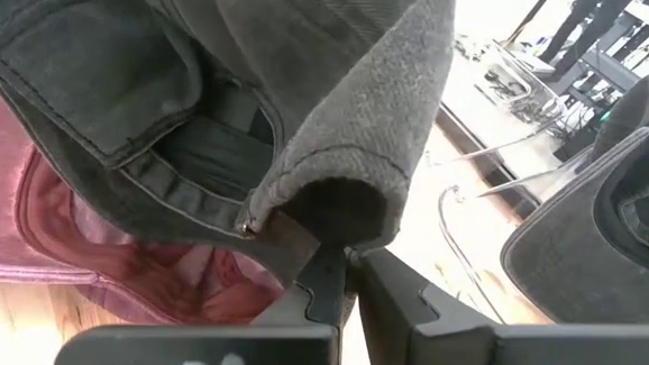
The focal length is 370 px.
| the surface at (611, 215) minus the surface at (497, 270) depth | -50 mm |
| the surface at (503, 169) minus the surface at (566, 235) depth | 144 mm |
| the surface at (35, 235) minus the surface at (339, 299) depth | 127 mm |
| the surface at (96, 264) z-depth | 190 mm |
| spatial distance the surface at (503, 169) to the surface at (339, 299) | 397 mm |
